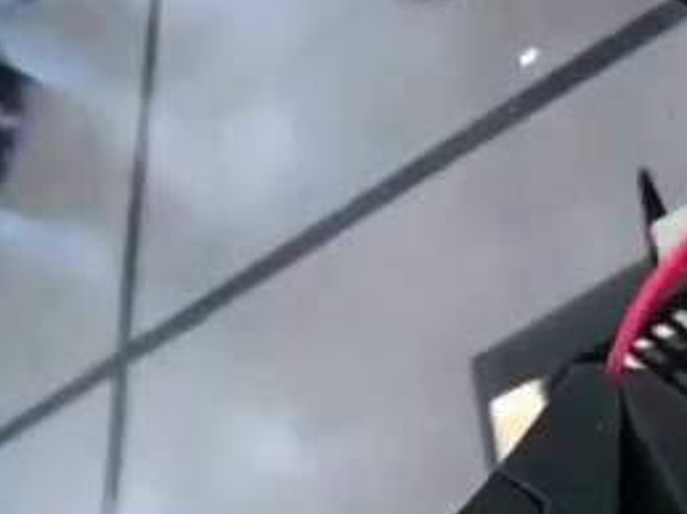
Compared with the point at [332, 295], the point at [277, 104] is farther from the lens by 49 centimeters.
Compared with the point at [587, 78], the point at [107, 176] is farther from the lens by 149 centimeters.
Compared with the point at [457, 207], the point at [14, 306] is farther from the lens by 149 centimeters.
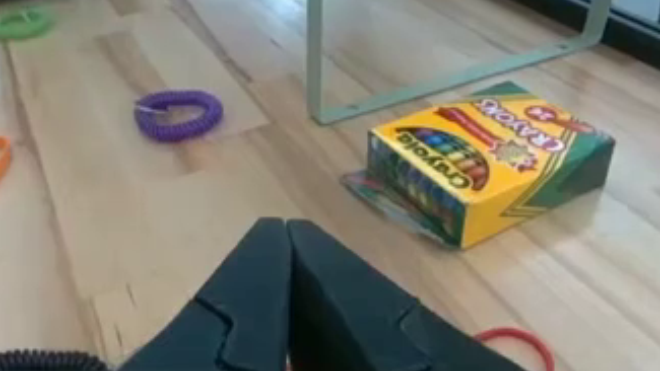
Compared with the crayon box located at [488, 159], the point at [468, 80] is farther from the lens by 11 centimeters.
Compared with the point at [287, 274], the point at [106, 311] is farther from the lens by 19 centimeters.
Compared with the point at [392, 297], the point at [459, 146] is farther from the lens by 26 centimeters.
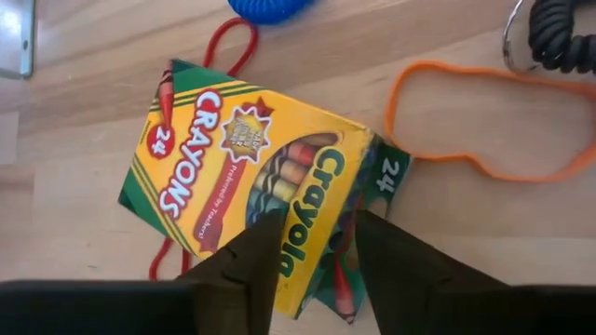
Compared with the point at [299, 169], the point at [69, 108] is farther from the lens by 11 centimeters.
Compared with the yellow-and-green crayon box located at [234, 158], the point at [24, 20] is farther from the lens by 12 centimeters.
Compared with the point at [548, 16], the point at [181, 120] is farther from the lens by 3 centimeters.
